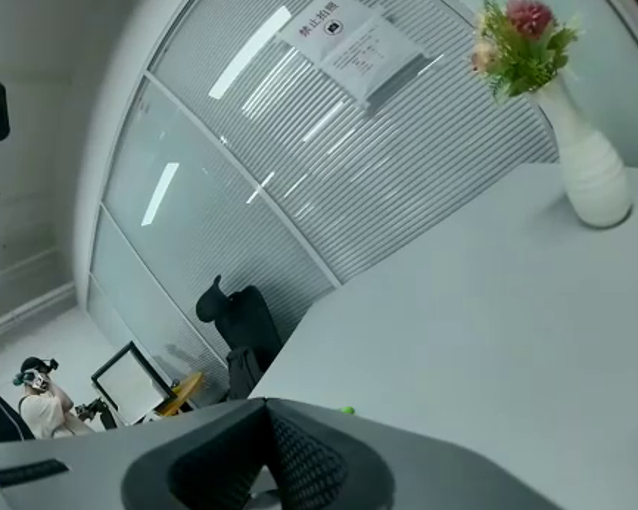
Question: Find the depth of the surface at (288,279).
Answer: The depth is 111.2 cm.

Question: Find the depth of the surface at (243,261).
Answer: The depth is 116.1 cm.

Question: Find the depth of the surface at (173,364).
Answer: The depth is 179.9 cm.

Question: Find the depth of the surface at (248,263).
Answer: The depth is 115.5 cm.

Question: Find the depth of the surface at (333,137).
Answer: The depth is 87.7 cm.

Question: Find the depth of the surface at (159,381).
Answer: The depth is 103.0 cm.

